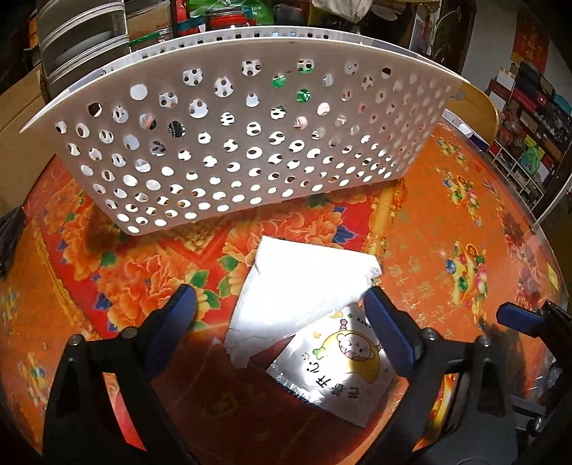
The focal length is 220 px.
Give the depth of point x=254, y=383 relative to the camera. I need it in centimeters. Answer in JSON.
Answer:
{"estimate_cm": 10.1}
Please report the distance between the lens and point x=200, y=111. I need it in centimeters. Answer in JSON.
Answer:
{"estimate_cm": 8.1}
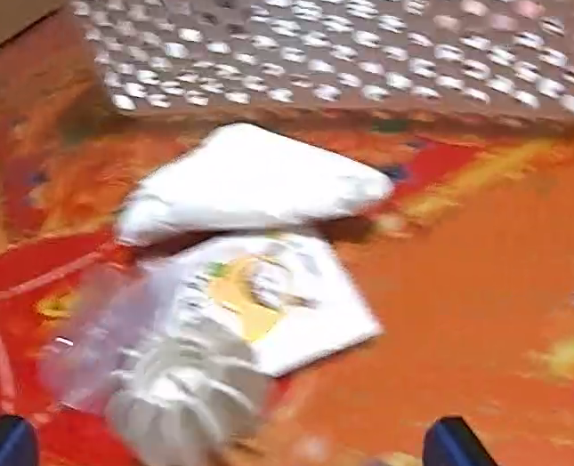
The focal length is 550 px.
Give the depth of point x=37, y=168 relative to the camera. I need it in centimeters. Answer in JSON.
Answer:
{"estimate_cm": 29.9}
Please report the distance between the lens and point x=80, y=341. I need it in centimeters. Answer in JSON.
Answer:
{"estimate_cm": 16.2}
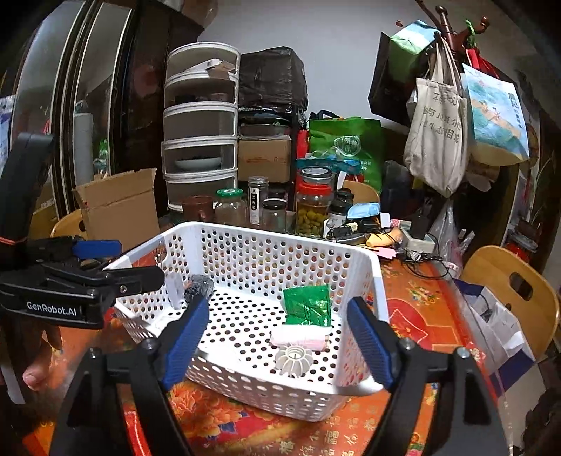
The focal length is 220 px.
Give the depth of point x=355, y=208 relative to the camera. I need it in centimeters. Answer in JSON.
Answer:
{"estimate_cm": 57.8}
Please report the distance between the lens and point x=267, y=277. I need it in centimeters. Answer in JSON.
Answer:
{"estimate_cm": 34.1}
